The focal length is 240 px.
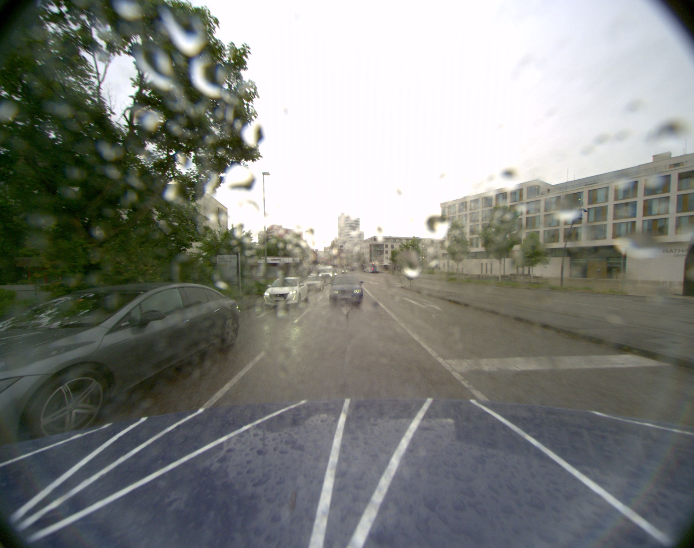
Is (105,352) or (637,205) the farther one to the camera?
(637,205)

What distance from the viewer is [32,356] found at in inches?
95.6

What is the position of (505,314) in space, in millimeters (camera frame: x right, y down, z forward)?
(4951, 1200, 7686)

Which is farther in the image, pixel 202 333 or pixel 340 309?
pixel 340 309

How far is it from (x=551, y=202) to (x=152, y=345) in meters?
66.2

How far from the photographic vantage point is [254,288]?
1533 centimetres

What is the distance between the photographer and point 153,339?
339 centimetres

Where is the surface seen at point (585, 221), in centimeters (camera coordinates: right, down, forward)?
(4426, -1022, 4544)

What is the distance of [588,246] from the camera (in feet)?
157

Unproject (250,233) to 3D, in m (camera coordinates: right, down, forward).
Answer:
(-6.84, -3.04, 17.07)

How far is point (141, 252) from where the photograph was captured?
8496 mm

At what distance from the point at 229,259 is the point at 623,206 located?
61407 mm

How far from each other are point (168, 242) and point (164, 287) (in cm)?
188

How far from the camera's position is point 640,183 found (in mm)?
39700

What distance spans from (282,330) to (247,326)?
5.76 ft

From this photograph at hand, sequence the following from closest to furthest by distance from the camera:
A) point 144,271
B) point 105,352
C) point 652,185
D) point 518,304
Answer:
point 105,352 → point 144,271 → point 518,304 → point 652,185

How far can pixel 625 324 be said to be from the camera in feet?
21.8

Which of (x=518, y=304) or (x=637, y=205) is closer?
(x=518, y=304)

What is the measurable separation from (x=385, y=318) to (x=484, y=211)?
64.9 m

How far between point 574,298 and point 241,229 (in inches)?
786

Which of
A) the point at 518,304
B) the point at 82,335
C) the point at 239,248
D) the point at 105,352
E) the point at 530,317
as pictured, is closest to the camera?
the point at 105,352

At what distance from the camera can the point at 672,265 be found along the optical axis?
38.1m

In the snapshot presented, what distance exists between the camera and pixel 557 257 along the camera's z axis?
167 ft
